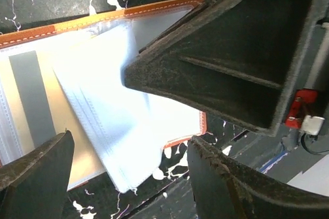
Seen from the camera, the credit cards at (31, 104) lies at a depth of 15.3 cm.
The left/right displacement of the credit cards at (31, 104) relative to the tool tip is 5.2 cm left.
